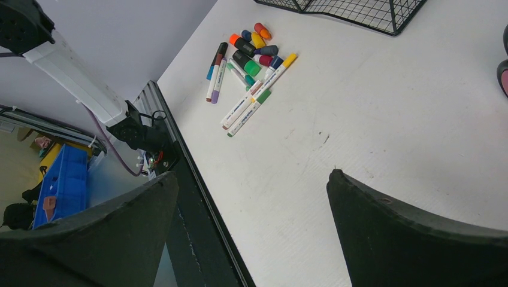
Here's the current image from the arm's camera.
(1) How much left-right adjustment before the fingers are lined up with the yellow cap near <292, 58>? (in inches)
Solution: right 2.8 inches
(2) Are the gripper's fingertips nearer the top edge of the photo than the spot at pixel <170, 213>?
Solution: yes
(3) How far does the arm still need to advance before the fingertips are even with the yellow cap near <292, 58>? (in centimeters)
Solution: roughly 35.8 centimeters
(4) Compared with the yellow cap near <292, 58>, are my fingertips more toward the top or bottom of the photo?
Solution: bottom
